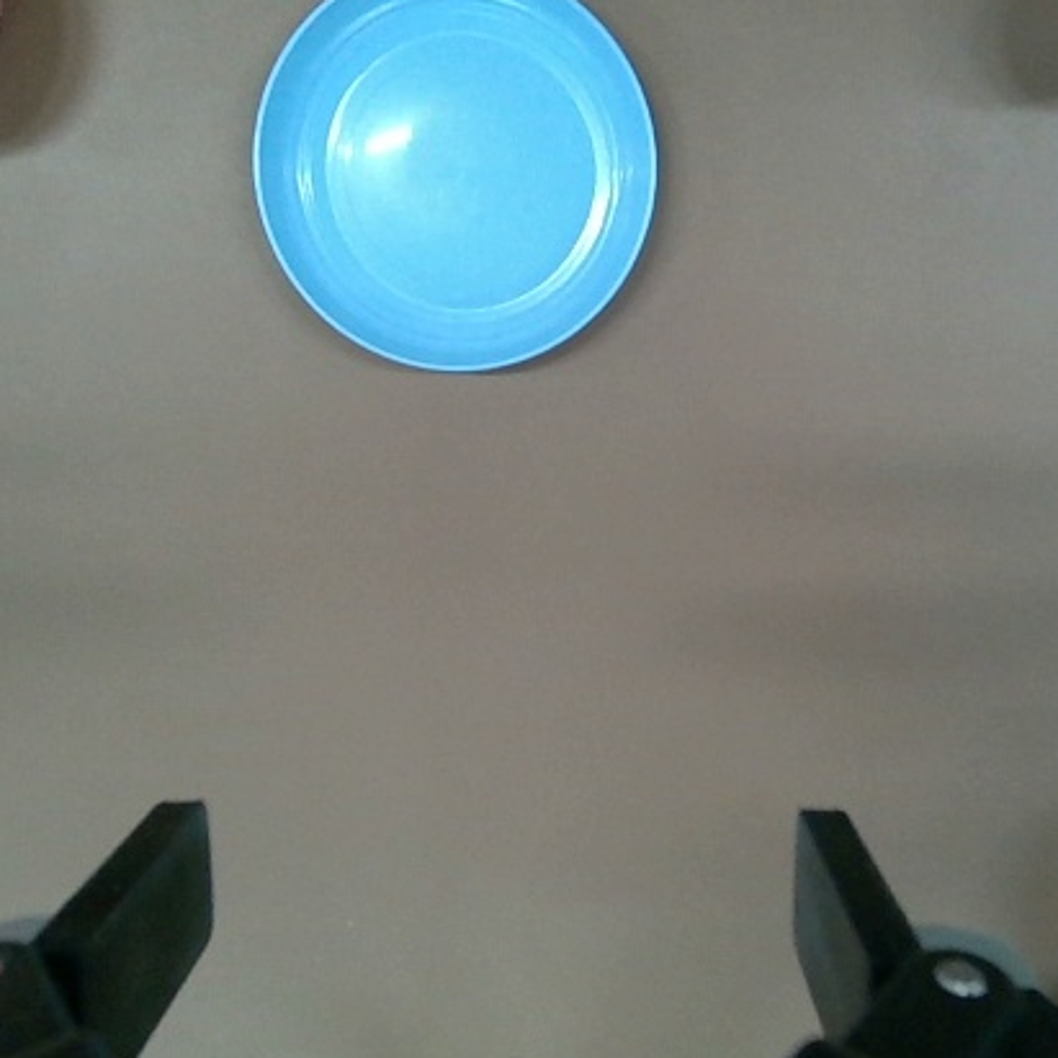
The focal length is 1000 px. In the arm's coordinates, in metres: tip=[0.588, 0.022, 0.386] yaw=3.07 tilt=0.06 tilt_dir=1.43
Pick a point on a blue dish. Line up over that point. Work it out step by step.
Blue dish: at (454, 150)
Spot straight below the gripper: (554, 452)
Error right in the image ≈ -0.047 m
Error up in the image ≈ 0.158 m
Image right, in the arm's axes = (cos(yaw), sin(yaw)) = (cos(3.07), sin(3.07)) = (-0.997, 0.072)
Image up, in the arm's axes = (-sin(yaw), cos(yaw)) = (-0.072, -0.997)
Move = error right × image right + error up × image up = -0.047 × (-0.997, 0.072) + 0.158 × (-0.072, -0.997) = (0.035, -0.161) m
New position = tip + move = (0.588, 0.022) + (0.035, -0.161) = (0.623, -0.139) m
Length of the move = √(0.035² + (-0.161)²) = 0.165 m
Already lined up (within 0.02 m)? 0.165 ≥ 0.02, so no
